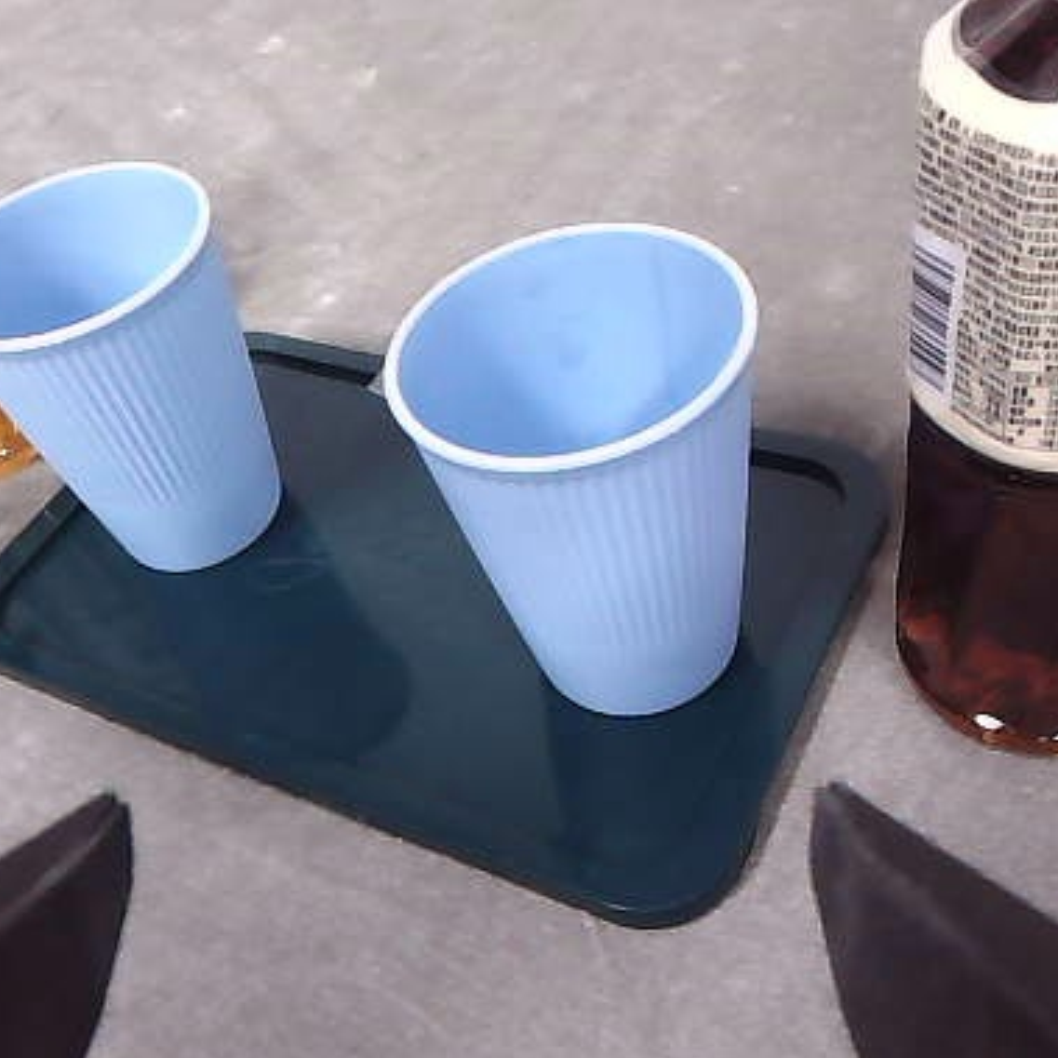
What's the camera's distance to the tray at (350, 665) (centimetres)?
The camera is separated from the tray at (350, 665) by 36.2 centimetres.
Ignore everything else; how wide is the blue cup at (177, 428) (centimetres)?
The real width of the blue cup at (177, 428) is roughly 7.1 centimetres.
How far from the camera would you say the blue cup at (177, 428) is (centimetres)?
In camera coordinates, the blue cup at (177, 428) has a depth of 35.6 centimetres.
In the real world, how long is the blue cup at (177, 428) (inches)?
Lengthwise, the blue cup at (177, 428) comes in at around 4.7 inches.
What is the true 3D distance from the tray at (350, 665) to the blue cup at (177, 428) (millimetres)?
From the tray at (350, 665) to the blue cup at (177, 428) it is 84 millimetres.
